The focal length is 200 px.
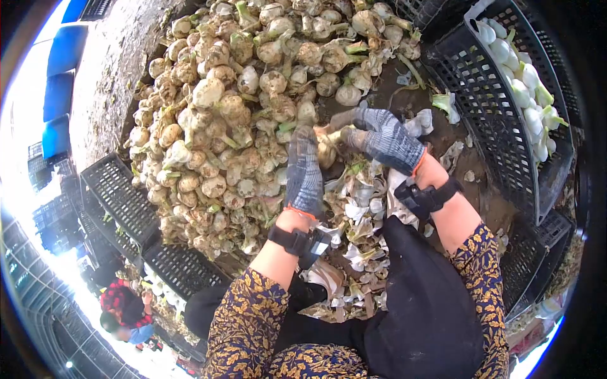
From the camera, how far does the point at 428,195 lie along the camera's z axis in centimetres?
21.2

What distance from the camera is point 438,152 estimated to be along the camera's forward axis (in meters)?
0.37

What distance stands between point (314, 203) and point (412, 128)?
0.941 ft

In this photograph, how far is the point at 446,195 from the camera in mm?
192

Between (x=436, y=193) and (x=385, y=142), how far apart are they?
98mm

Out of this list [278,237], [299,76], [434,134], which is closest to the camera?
[278,237]

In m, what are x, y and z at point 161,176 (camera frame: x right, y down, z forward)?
(-0.327, -0.030, 0.403)

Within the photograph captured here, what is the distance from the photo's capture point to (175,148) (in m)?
0.34

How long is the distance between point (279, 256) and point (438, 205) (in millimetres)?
229

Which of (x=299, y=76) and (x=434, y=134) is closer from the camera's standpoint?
(x=299, y=76)

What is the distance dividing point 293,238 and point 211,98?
0.906 feet

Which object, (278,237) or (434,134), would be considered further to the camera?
(434,134)

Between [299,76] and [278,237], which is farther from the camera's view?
[299,76]

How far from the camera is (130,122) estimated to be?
541 mm

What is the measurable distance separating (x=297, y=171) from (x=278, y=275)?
0.15m

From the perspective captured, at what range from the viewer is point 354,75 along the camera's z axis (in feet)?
1.05

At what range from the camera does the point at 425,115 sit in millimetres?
337

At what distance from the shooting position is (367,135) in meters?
0.22

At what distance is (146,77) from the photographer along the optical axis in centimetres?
45.0

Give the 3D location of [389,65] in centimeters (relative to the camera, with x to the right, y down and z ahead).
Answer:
(21.9, -28.1, 33.5)

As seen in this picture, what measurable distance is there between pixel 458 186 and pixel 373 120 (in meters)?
0.15

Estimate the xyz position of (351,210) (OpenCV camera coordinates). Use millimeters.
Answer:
(137, 49, 439)

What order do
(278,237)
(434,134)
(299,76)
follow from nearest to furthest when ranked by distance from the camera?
(278,237), (299,76), (434,134)
